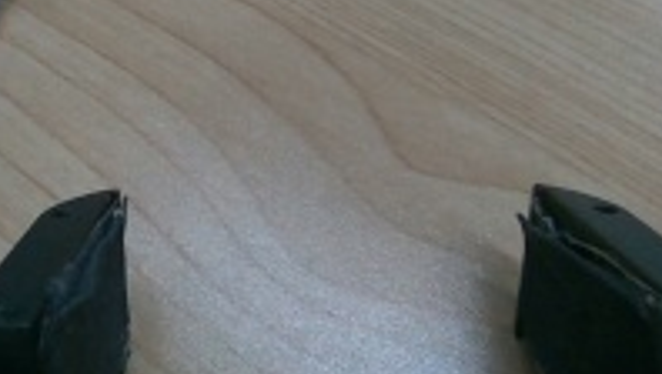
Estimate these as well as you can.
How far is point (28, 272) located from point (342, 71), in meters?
roughly 0.075m
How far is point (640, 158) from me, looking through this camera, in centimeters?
roughly 12.6cm
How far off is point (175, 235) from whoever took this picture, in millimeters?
roughly 115mm
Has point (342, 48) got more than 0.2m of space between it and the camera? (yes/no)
no
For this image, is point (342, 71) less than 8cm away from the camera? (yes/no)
no
